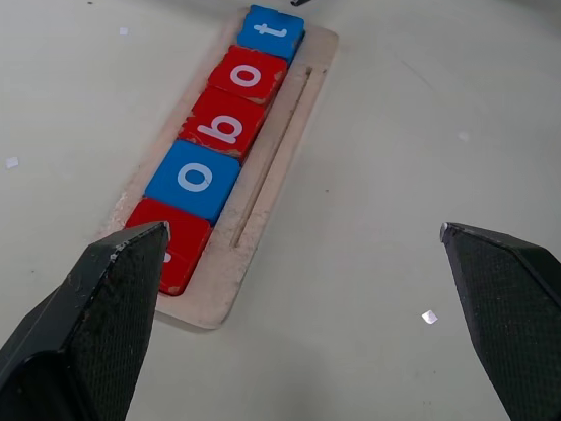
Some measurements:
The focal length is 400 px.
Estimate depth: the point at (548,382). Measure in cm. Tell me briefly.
Looks like 6.5 cm.
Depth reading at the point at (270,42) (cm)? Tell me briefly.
It's about 20.6 cm away.
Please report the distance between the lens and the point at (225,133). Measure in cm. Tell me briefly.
Roughly 17.7 cm.
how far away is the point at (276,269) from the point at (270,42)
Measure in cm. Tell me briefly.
Straight line: 12.0 cm.
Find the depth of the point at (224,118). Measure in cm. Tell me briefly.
Estimated at 18.1 cm.
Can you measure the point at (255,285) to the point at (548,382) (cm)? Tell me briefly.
Straight line: 10.7 cm.
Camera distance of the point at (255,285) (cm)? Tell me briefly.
Maybe 15.8 cm.
